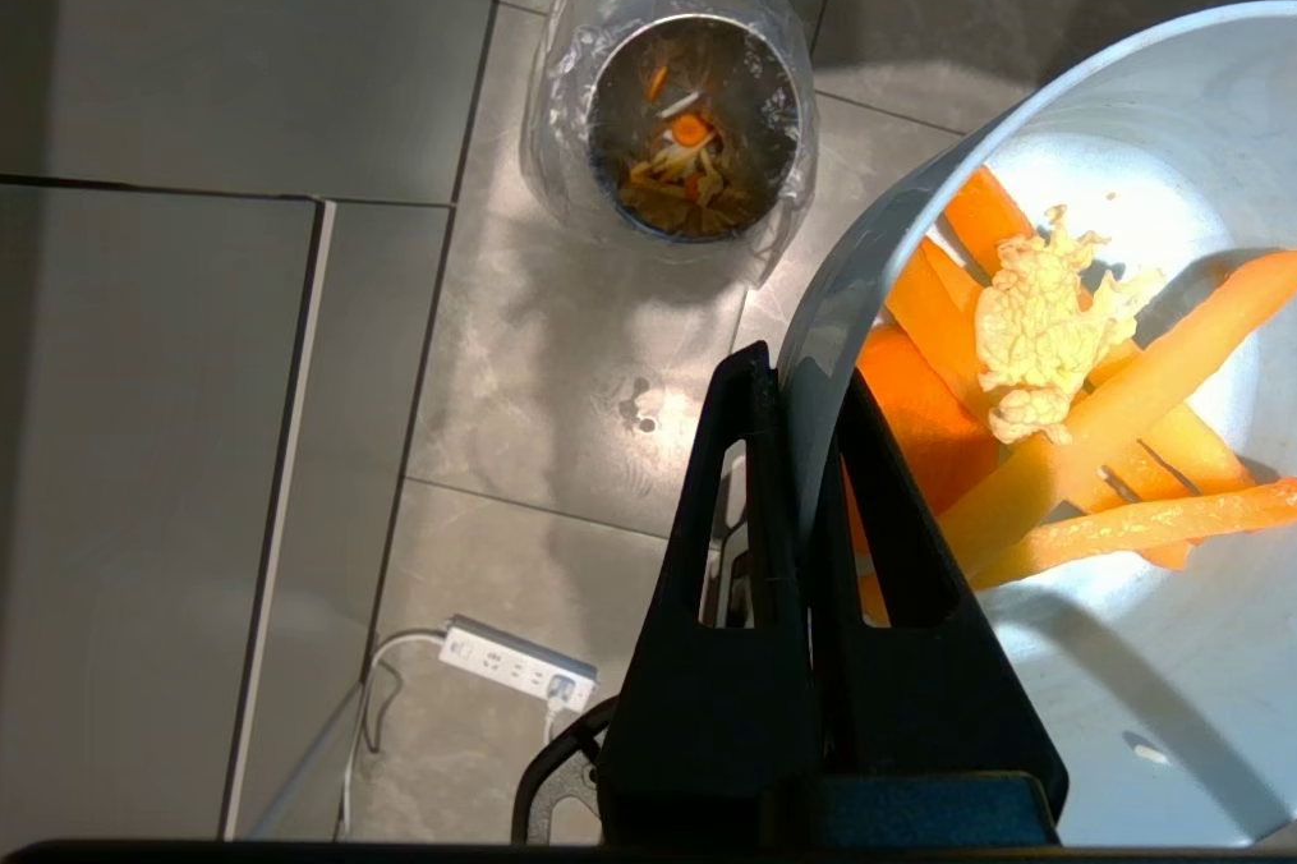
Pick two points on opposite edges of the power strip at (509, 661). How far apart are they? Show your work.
True size ≈ 20.8 cm
Edges: (446, 637), (591, 694)
Size in pixels = √((591 - 446)² + (694 - 637)²) = 156 px
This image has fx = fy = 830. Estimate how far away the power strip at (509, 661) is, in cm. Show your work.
Depth = focal length × true size / size in pixels = 830 × 20.8 / 156 = 110.7 cm
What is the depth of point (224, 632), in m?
0.59
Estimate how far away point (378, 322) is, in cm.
76.4
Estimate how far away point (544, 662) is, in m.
1.12
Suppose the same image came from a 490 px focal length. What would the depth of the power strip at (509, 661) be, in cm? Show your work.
Depth = focal length × true size / size in pixels = 490 × 20.8 / 156 = 65.3 cm
